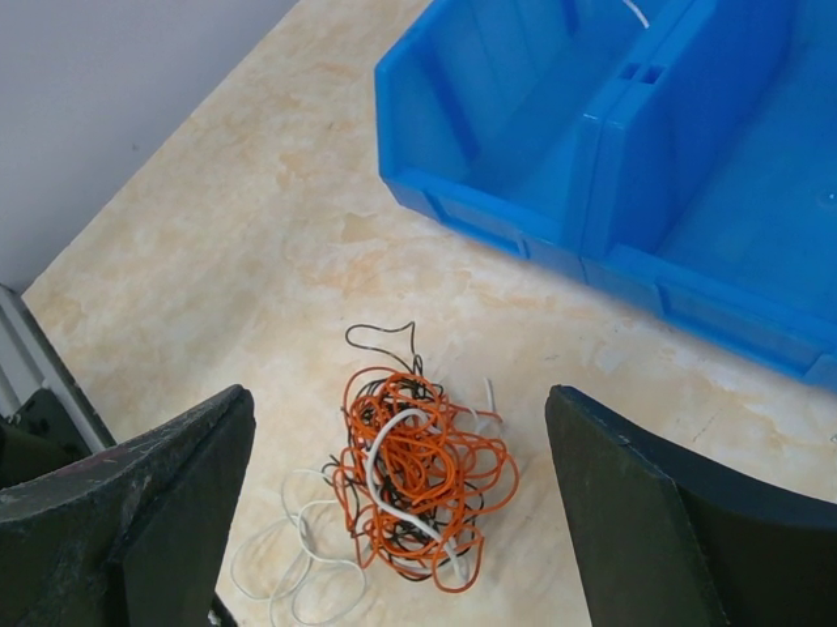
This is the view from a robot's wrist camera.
Only counting the approach direction, the blue bin at (757,175) is forward of the fingertip plane by 19 centimetres.
Measured against the claw, the blue bin at (757,175) lies right.
